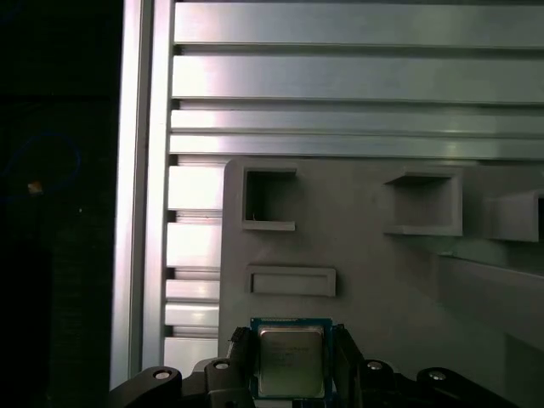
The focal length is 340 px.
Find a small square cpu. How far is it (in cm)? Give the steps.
Position in the image: (293, 344)
Edges: (258, 358), (327, 358)
Apparent size = 327 − 258 = 69 px
True size ≈ 2.9 cm
Depth = focal length × true size / apparent size = 340 × 2.9 / 69 = 14.3 cm
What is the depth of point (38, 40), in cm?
113.6
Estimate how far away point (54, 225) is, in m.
1.107
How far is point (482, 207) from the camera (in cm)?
22.5
